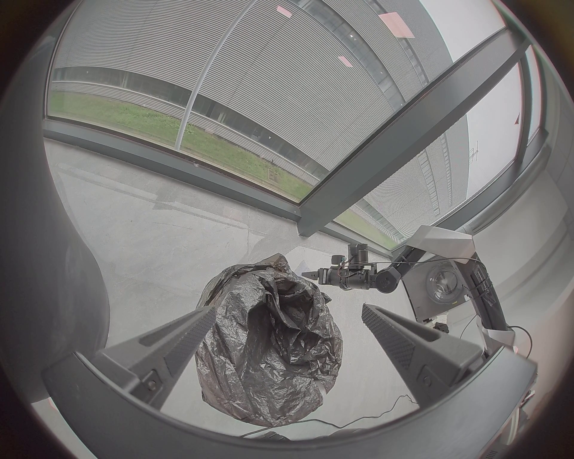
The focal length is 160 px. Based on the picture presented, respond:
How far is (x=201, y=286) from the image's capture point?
36.5 cm

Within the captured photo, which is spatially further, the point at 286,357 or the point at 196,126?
the point at 196,126

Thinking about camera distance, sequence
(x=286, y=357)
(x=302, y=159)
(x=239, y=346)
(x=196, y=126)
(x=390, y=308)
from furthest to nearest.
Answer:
1. (x=390, y=308)
2. (x=302, y=159)
3. (x=196, y=126)
4. (x=286, y=357)
5. (x=239, y=346)

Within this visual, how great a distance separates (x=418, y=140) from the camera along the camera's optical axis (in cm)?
36.0

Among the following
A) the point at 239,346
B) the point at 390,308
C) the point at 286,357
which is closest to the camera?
the point at 239,346

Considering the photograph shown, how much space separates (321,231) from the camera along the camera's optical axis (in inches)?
34.84

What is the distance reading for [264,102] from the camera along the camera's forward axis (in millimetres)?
396

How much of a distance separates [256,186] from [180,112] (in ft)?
1.334

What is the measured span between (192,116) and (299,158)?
41.7 cm

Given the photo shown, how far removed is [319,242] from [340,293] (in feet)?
0.938

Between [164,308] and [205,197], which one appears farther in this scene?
[205,197]

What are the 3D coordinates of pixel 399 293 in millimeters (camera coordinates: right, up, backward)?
(1149, -644, -1325)

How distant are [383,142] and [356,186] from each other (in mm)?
198

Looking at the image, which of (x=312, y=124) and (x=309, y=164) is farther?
(x=309, y=164)

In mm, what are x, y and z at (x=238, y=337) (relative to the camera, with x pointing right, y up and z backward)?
(-54, -119, -149)

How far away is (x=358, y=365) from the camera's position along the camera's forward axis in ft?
1.804

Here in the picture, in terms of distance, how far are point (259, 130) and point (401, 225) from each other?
1267 millimetres

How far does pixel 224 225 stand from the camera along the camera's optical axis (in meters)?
0.505

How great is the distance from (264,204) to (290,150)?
0.792 feet

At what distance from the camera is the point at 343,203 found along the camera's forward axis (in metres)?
0.594

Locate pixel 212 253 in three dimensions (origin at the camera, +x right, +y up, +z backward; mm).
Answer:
(-222, -66, -430)

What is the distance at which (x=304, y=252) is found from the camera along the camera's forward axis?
70.1cm

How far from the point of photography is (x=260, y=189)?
66.0 centimetres
